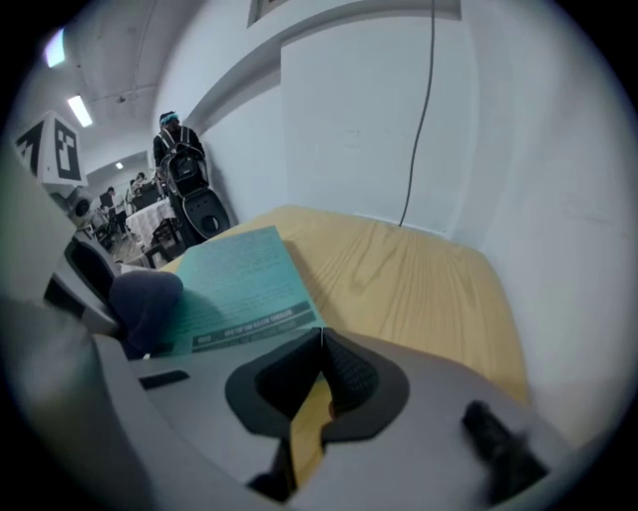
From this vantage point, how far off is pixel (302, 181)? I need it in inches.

The camera is 24.2 inches from pixel (302, 181).

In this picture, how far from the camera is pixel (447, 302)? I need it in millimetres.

I'd say 165 millimetres.

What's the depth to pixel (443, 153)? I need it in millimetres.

306 millimetres.

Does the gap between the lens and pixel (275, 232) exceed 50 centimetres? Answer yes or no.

no

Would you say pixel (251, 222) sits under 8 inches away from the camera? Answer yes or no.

no

